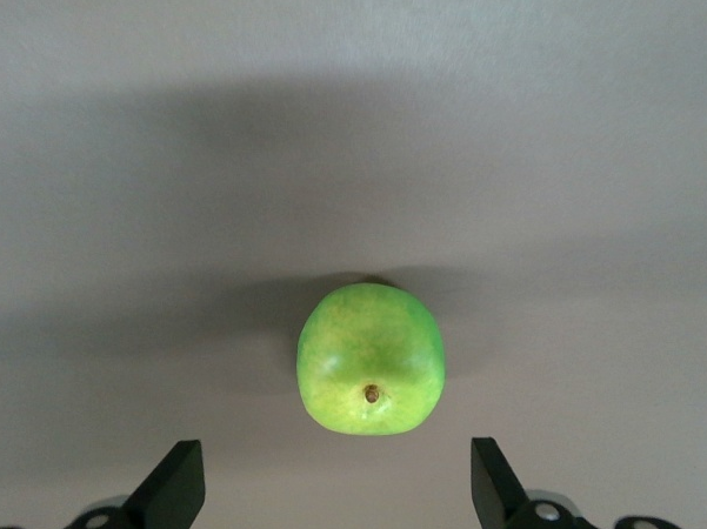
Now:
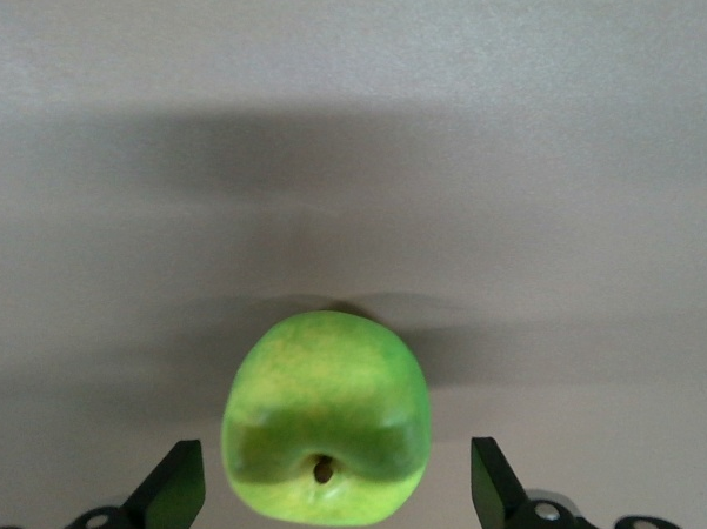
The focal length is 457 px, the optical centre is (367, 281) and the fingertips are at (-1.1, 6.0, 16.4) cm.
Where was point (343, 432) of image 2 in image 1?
[386, 365]
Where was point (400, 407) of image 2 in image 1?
[423, 346]
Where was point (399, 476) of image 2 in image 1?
[425, 394]
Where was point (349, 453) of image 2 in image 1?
[390, 380]
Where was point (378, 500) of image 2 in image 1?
[411, 411]
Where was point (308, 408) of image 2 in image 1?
[361, 350]
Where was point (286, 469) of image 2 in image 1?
[347, 394]
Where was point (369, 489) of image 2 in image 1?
[405, 404]
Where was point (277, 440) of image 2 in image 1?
[340, 374]
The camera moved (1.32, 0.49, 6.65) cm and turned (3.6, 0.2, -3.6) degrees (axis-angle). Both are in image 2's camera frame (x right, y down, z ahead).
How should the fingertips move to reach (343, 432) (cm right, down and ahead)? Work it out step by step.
Match in image 1: (386, 365)
Lens distortion: small
With the camera's turn undone = (386, 365) rotated by (-3.6, -0.2, 3.6) degrees = (378, 396)
Parallax in y = 396 - 432 = -36 px
Pixels from centre = 396 - 281 = 115 px
Depth = (focal length · move down - pixels from centre · move ahead) / parallax = (457 · 0.49 - 115 · 6.65) / (-36) = (223.93 - 764.75) / (-36) = -540.82 / (-36) = 15.0 cm
Right of the camera = (x - centre x) · depth / focal length = (343 - 367) · 15.0 / 457 = -0.8 cm
Down from the camera = (y - centre y) · depth / focal length = (432 - 281) · 15.0 / 457 = 5.0 cm
Offset = (right, down, depth) - fingertips = (-0.8, 5.0, 15.0) - (-1.1, 6.0, 16.4) = (0.3, -1.0, -1.4) cm
Between the fingers? maybe
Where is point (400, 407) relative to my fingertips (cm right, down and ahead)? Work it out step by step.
Match in image 1: (423, 346)
Lens distortion: small
With the camera's turn undone = (423, 346) rotated by (-3.6, -0.2, 3.6) degrees = (417, 379)
Parallax in y = 379 - 407 = -28 px
Pixels from centre = 379 - 281 = 98 px
Depth = (focal length · move down - pixels from centre · move ahead) / parallax = (457 · 0.49 - 98 · 6.65) / (-28) = (223.93 - 651.7) / (-28) = -427.77 / (-28) = 15.3 cm
Right of the camera = (x - centre x) · depth / focal length = (400 - 367) · 15.3 / 457 = 1.1 cm
Down from the camera = (y - centre y) · depth / focal length = (407 - 281) · 15.3 / 457 = 4.2 cm
Offset = (right, down, depth) - fingertips = (1.1, 4.2, 15.3) - (-1.1, 6.0, 16.4) = (2.2, -1.8, -1.1) cm
Between the fingers? no
